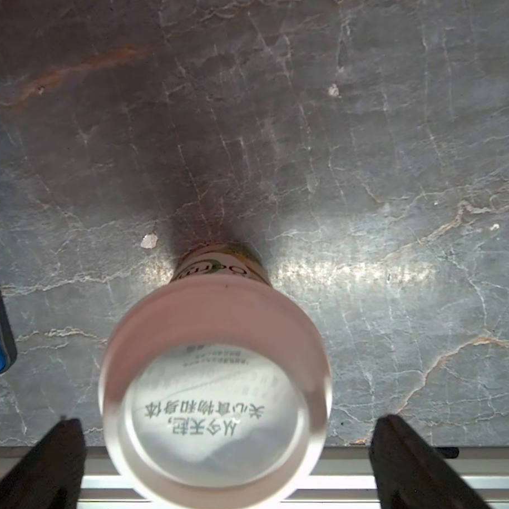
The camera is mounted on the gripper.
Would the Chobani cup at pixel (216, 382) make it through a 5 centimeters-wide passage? no
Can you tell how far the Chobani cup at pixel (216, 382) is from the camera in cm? 10.2 centimeters
